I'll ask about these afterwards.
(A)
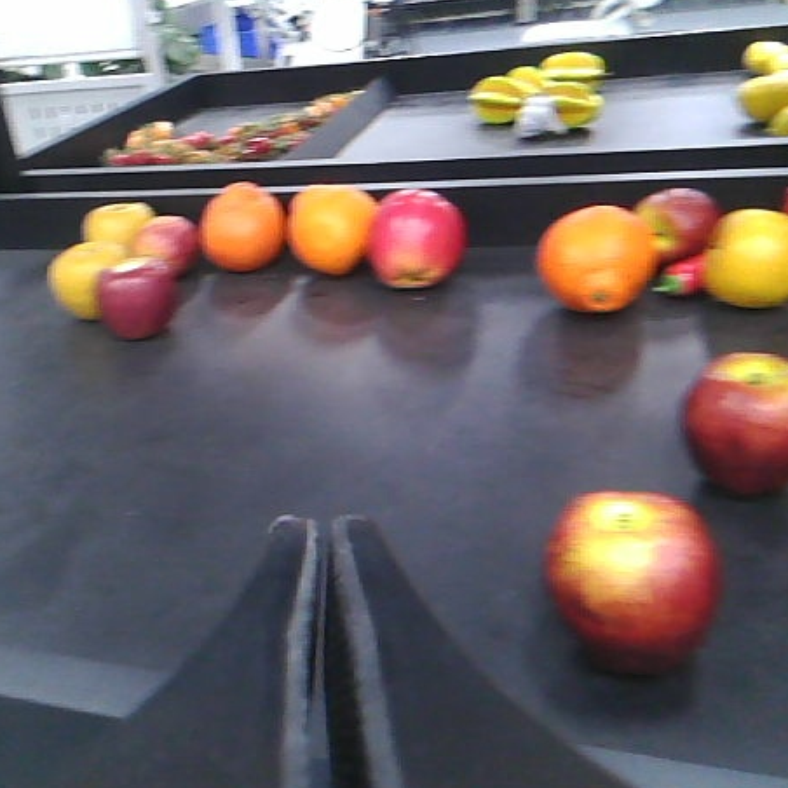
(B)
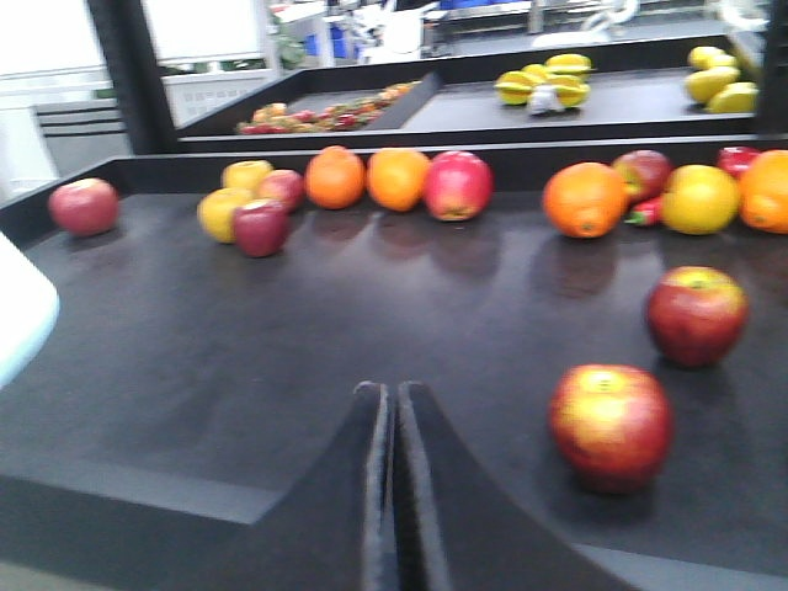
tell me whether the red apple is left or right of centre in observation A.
right
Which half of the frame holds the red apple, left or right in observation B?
right
